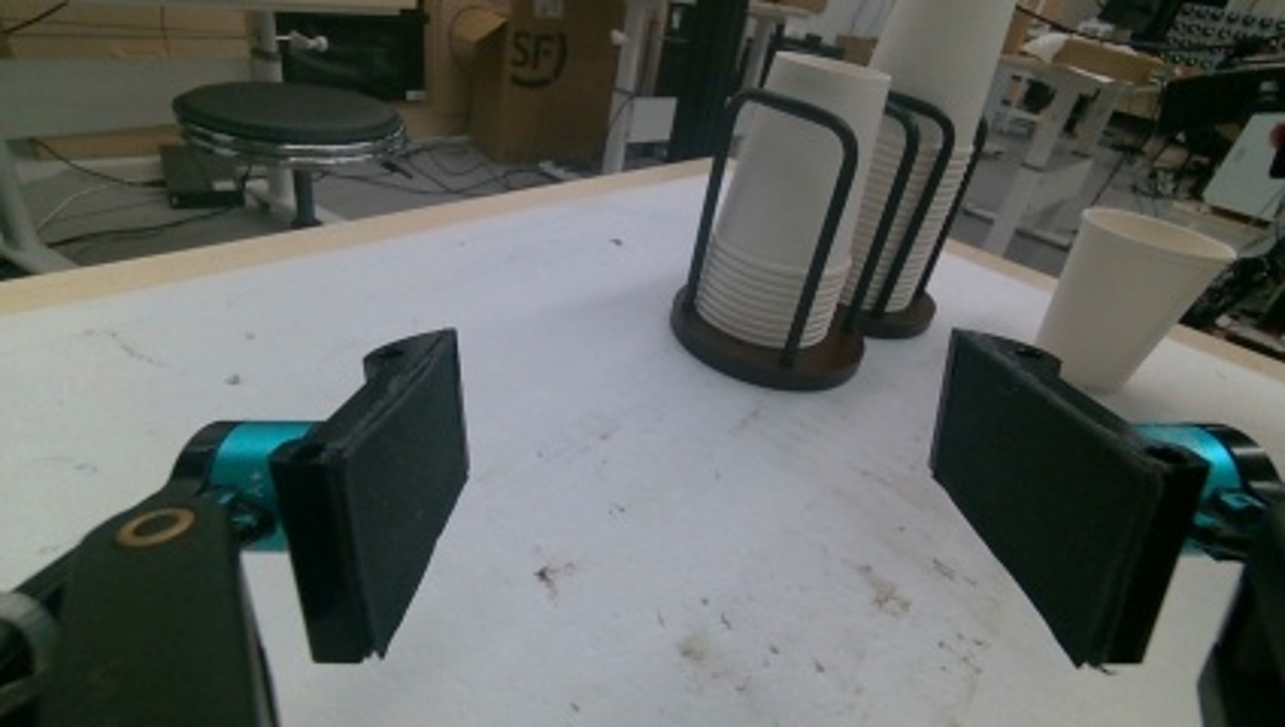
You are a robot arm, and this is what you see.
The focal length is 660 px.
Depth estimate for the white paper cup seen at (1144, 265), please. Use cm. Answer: The depth is 34.5 centimeters.
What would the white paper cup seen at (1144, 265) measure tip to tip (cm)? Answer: around 10.2 centimeters
